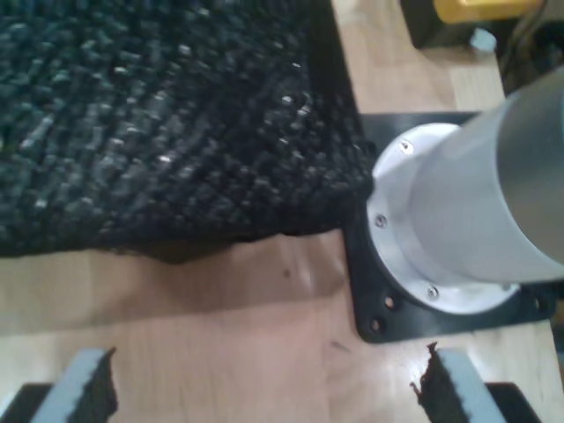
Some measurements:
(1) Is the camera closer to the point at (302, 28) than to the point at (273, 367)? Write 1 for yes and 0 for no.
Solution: 1
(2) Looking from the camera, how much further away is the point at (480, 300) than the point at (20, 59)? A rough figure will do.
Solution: Approximately 5in.
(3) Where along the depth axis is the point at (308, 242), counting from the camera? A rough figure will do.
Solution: Roughly 13in from the viewpoint.
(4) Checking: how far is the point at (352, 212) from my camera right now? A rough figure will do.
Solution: The point at (352, 212) sits about 10in away.
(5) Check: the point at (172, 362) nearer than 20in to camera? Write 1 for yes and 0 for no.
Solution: 1
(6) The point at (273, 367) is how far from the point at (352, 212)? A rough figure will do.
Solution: Approximately 5in.
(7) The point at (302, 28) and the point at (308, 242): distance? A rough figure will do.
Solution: It comes to 5in.
